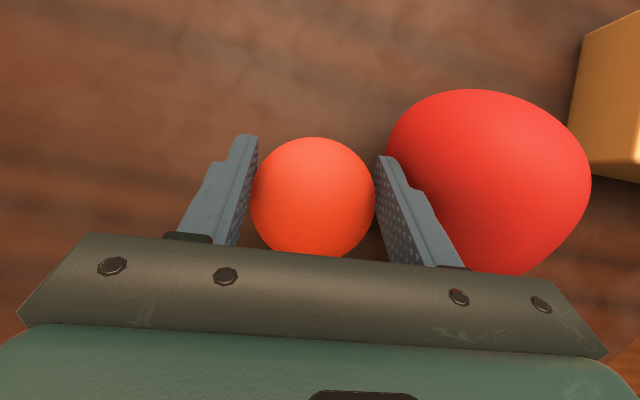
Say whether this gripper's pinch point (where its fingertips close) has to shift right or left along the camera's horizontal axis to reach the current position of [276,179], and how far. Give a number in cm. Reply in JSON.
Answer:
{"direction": "left", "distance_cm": 1.8}

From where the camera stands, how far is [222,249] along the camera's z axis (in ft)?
0.210

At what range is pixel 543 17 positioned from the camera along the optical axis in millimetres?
215

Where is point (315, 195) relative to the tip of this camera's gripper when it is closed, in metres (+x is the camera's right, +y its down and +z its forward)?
(0.000, 0.017, -0.016)

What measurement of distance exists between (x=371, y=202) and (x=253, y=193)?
0.183 feet

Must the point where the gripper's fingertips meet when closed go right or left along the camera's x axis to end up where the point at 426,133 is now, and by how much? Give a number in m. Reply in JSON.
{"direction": "right", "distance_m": 0.050}

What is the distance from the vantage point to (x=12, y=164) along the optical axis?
6.70 inches

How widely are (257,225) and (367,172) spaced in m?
0.058

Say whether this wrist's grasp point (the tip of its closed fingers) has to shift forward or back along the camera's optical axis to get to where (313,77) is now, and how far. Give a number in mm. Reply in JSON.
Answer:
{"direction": "forward", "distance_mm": 40}

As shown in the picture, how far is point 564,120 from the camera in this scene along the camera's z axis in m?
0.223

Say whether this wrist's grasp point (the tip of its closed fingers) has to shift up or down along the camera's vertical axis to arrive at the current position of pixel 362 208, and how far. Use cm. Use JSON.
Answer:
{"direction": "down", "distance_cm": 2.3}

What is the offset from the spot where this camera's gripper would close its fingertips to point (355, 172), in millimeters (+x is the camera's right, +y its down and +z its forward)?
(18, 6, -14)

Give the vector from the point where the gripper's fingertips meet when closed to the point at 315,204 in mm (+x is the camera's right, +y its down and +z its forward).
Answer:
(0, 21, -16)

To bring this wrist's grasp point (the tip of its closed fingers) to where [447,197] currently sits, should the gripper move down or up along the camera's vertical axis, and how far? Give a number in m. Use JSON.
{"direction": "down", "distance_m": 0.018}

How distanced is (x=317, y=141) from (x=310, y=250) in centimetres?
5.1

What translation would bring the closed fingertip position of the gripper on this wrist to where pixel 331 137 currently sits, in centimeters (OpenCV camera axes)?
(0.9, -2.2, 4.4)

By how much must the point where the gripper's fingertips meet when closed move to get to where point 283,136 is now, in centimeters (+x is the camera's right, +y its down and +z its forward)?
(-2.2, -2.2, 3.9)

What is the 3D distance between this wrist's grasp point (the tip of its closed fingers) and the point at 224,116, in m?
0.075

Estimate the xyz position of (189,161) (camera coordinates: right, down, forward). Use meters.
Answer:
(-0.081, -0.024, 0.184)

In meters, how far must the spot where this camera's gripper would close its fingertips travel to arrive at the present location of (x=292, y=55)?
0.083
